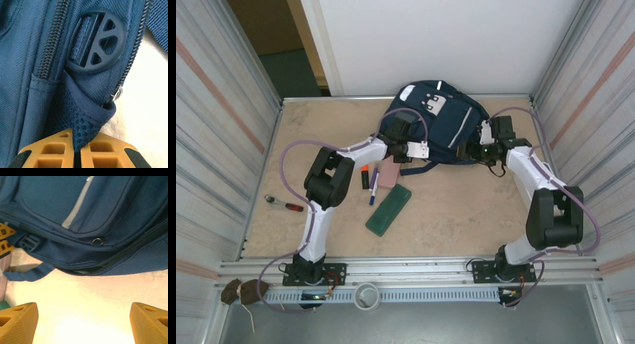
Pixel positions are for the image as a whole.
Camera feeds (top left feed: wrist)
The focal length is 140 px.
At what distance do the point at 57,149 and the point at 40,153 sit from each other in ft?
0.049

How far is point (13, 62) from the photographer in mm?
71

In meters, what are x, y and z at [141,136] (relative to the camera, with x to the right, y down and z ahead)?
(0.038, 0.034, 0.091)

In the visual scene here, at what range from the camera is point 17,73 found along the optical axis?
7.0cm

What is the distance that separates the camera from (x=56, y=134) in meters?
0.079

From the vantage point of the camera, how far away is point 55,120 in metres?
0.083

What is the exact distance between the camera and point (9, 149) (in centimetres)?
8.0

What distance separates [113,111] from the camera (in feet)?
0.213

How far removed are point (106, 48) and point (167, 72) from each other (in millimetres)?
44

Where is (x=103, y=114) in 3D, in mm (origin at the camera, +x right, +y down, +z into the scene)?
(9, 13, 62)

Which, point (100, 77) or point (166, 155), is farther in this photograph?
point (166, 155)

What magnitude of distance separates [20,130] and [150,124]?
7.9 cm

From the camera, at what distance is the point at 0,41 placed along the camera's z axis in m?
0.080

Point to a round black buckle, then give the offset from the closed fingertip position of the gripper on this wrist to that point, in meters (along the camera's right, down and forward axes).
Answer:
(96, 46), offset (0.011, -0.051, -0.030)

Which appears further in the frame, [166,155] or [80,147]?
[166,155]

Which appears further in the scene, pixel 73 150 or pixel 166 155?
pixel 166 155

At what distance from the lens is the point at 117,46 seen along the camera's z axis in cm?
5.9

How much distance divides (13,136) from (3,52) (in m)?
0.050
